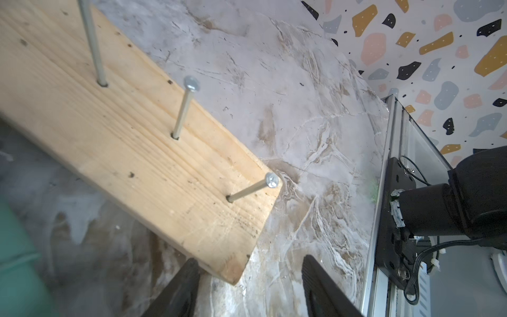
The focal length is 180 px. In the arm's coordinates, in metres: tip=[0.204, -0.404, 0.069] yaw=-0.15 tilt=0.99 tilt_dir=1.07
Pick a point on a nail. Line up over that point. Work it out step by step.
Nail: pixel (192, 88)
Where the gripper would land: (239, 264)
Offset right in the image ≈ -0.046 m
Offset up in the image ≈ 0.067 m
Image right, in the arm's axes = (cos(yaw), sin(yaw)) = (cos(-0.15), sin(-0.15)) = (0.989, -0.149)
Image up, in the arm's axes = (-sin(yaw), cos(yaw)) = (0.149, 0.989)
Move = offset right × image right + offset up × image up = -0.046 × (0.989, -0.149) + 0.067 × (0.149, 0.989) = (-0.036, 0.073) m
Target = tip + move = (0.204, -0.404) + (-0.036, 0.073) = (0.168, -0.331) m
Distance to move = √((-0.036)² + 0.073²) = 0.081 m
Lined up already (within 0.02 m)? 0.081 ≥ 0.02, so no
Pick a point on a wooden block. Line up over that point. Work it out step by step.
Wooden block: pixel (101, 129)
Where the gripper would land: (239, 264)
Offset right in the image ≈ -0.084 m
Offset up in the image ≈ 0.063 m
Image right, in the arm's axes = (cos(yaw), sin(yaw)) = (cos(-0.15), sin(-0.15)) = (0.989, -0.149)
Image up, in the arm's axes = (-sin(yaw), cos(yaw)) = (0.149, 0.989)
Move = offset right × image right + offset up × image up = -0.084 × (0.989, -0.149) + 0.063 × (0.149, 0.989) = (-0.074, 0.075) m
Target = tip + move = (0.204, -0.404) + (-0.074, 0.075) = (0.130, -0.329) m
Distance to move = √((-0.074)² + 0.075²) = 0.105 m
Lined up already (within 0.02 m)? 0.105 ≥ 0.02, so no
